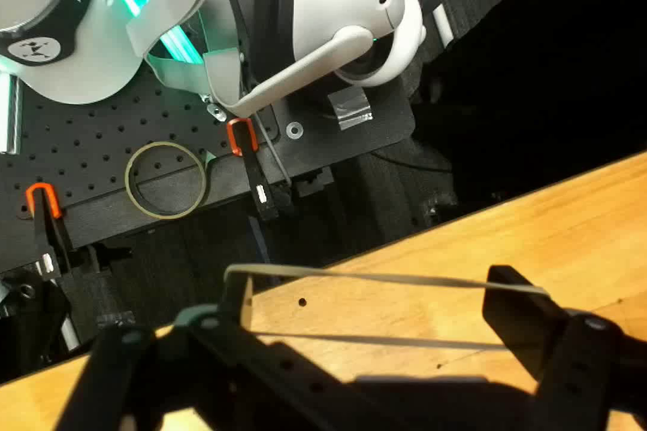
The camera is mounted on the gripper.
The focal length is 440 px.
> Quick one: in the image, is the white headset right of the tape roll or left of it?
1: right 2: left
1
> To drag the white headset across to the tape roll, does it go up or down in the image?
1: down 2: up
1
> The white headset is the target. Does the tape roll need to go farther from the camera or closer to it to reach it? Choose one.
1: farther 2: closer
2
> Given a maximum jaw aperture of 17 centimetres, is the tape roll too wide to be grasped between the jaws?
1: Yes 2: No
2
